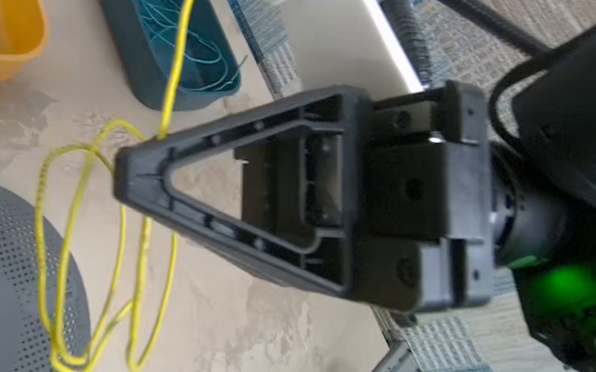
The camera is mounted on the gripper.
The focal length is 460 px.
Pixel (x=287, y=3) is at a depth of 0.194 m.
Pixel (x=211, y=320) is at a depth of 0.526 m.
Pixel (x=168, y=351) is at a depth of 0.463 m.
